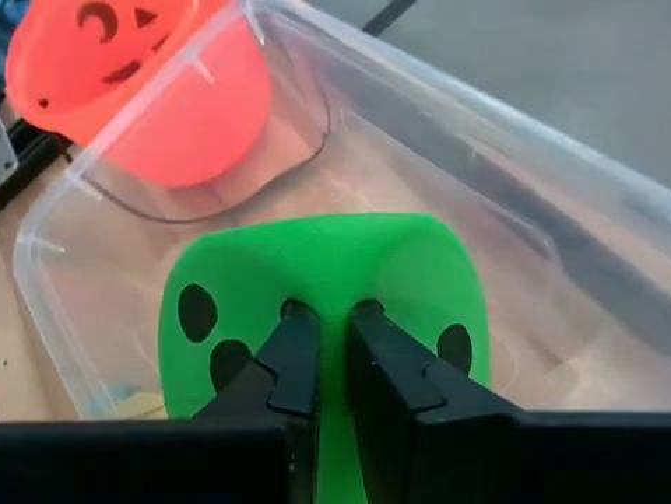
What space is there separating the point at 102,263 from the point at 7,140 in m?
0.211

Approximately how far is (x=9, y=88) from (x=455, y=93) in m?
0.301

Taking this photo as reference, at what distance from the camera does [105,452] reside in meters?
0.033

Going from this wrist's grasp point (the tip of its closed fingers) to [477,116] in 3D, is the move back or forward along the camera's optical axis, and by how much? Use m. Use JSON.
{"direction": "forward", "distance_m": 0.058}

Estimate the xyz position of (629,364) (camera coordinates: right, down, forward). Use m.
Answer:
(0.154, 0.059, 0.254)

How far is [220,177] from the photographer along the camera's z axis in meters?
0.384

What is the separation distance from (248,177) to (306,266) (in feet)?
0.954

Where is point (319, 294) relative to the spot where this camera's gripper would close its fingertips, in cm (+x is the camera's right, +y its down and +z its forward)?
(-0.4, -0.9, -1.3)

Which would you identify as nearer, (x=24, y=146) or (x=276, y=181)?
(x=276, y=181)

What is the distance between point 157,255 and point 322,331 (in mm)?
317

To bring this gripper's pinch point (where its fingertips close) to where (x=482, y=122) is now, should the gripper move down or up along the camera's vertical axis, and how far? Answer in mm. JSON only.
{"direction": "up", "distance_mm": 64}

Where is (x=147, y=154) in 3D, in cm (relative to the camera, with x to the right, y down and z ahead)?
(-11.7, -6.0, 27.4)

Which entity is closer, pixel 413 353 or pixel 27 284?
pixel 413 353

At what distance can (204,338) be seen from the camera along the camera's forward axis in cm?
12.4

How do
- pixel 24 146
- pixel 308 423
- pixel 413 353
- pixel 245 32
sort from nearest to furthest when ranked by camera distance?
1. pixel 308 423
2. pixel 413 353
3. pixel 245 32
4. pixel 24 146

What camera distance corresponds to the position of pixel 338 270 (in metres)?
0.099

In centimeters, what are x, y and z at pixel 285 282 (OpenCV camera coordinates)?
(-1.1, 0.7, 10.2)

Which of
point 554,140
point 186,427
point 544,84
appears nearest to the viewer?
point 186,427

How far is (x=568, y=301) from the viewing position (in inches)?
10.67

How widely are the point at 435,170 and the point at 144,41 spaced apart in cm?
28.1

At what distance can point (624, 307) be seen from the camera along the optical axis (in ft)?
0.858

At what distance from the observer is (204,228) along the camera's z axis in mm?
369

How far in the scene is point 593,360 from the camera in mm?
259

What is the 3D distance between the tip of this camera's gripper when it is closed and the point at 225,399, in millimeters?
51

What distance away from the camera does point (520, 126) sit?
15.9 centimetres

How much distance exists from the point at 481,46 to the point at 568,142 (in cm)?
22.9

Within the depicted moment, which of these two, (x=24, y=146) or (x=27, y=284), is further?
(x=24, y=146)
